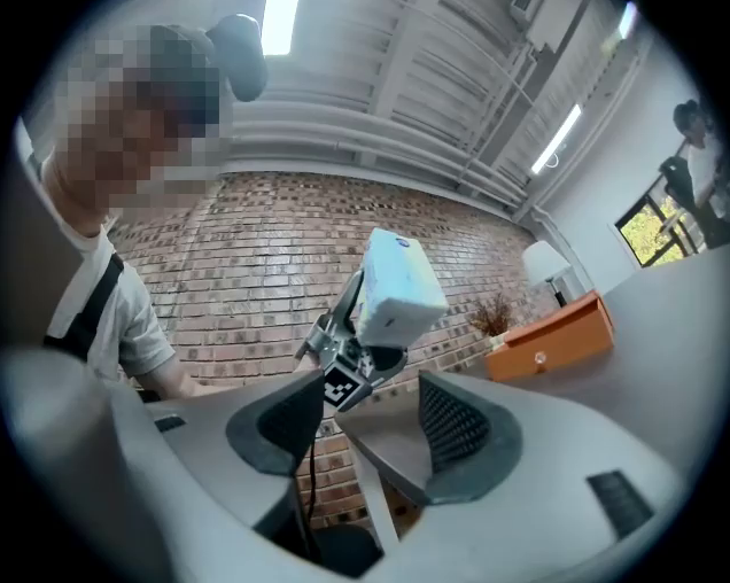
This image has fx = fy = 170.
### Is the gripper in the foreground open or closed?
The gripper is open.

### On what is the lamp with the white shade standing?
The lamp is standing on an orange piece of furniture with a round knob.

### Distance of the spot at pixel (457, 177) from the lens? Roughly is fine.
186 cm

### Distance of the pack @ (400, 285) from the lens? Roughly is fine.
17 cm

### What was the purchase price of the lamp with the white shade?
The photo cannot tell its price.

